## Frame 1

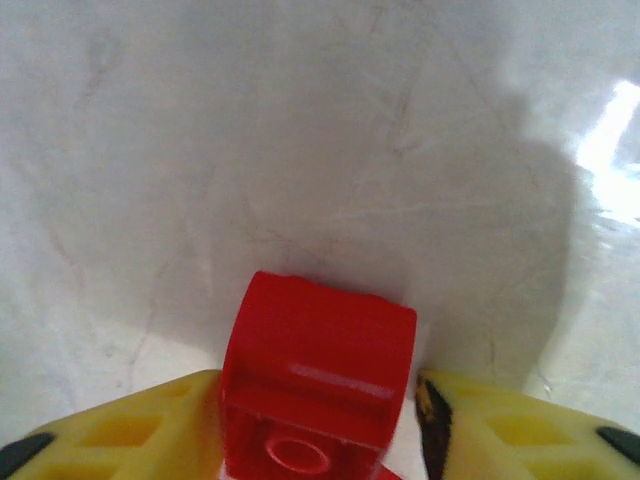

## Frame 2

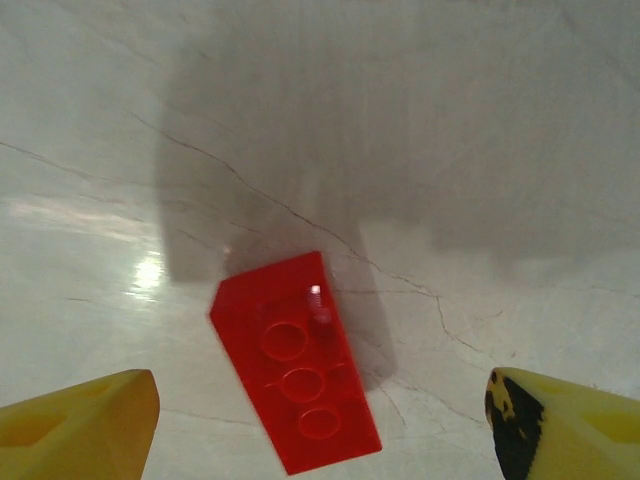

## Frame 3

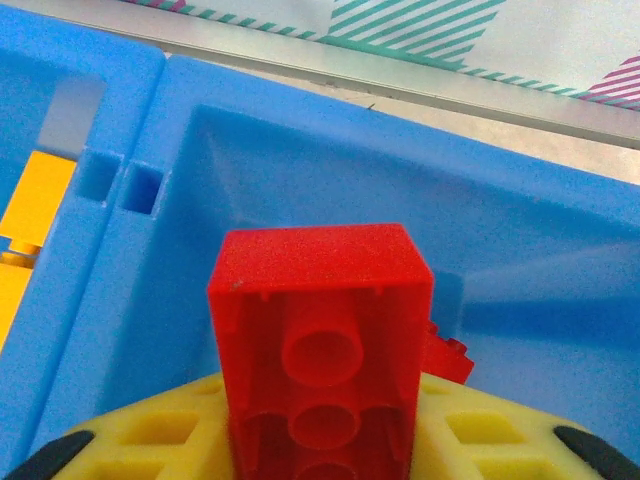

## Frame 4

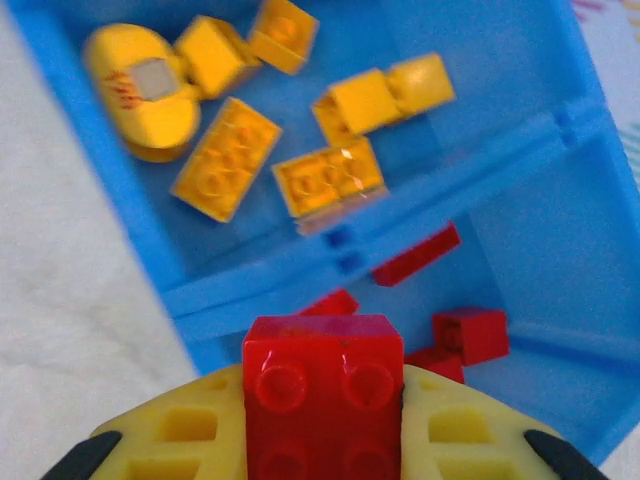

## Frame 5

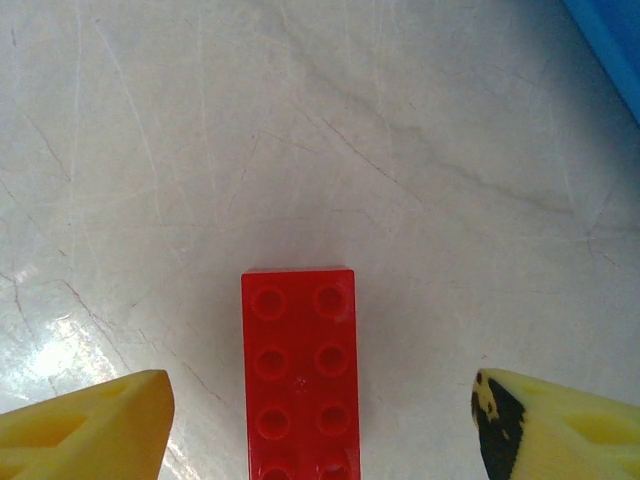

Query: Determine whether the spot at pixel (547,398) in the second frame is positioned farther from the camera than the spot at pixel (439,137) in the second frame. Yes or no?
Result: no
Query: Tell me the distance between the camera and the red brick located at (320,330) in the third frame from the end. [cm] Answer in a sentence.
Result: That's 5.7cm.
